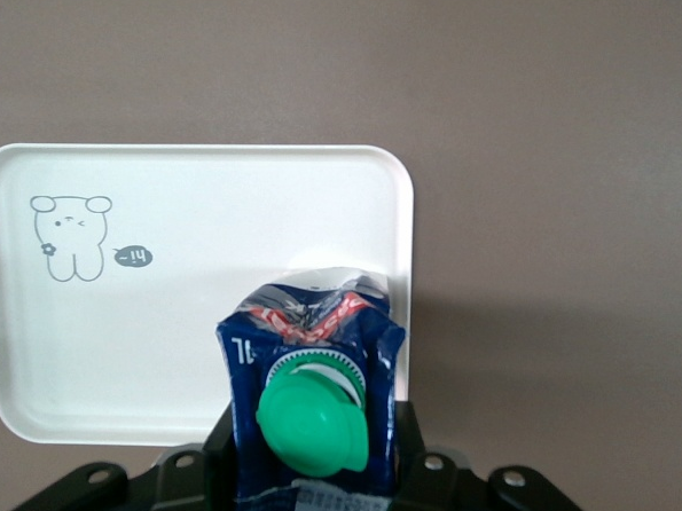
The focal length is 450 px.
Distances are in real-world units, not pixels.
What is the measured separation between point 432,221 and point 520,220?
6.3 centimetres

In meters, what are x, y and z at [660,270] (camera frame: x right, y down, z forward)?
(0.232, 0.011, 0.313)

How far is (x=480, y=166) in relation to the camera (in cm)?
31.2

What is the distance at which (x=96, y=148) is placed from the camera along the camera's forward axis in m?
0.32

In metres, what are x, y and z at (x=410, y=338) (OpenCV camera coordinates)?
(0.052, 0.061, 0.325)

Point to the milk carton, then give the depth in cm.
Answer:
[310, 400], 12.2 cm

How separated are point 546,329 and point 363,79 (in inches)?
8.78

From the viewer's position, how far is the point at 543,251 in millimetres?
315

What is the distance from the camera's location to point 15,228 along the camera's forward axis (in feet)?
1.09

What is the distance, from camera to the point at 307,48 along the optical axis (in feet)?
1.02

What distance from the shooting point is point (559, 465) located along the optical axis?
0.33 meters

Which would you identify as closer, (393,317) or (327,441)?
(327,441)

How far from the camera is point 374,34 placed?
30.8cm

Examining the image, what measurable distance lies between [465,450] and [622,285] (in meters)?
0.17

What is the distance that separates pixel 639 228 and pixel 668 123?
0.08 metres

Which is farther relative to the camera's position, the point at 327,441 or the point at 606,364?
the point at 606,364

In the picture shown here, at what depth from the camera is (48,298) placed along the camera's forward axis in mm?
335
